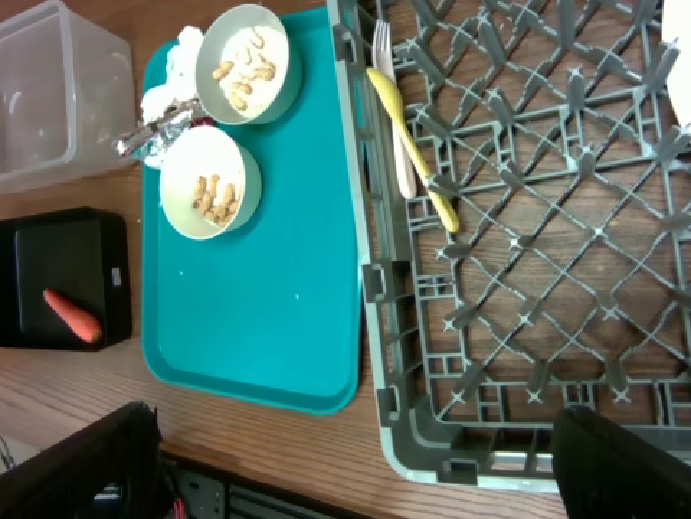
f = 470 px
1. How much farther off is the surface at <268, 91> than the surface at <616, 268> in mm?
about 143 mm
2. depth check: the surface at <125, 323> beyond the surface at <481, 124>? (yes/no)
yes
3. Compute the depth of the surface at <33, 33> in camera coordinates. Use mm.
about 574 mm
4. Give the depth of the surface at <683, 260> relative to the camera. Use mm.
about 338 mm
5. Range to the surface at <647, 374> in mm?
about 350 mm
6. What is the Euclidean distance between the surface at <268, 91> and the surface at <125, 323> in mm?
about 353 mm
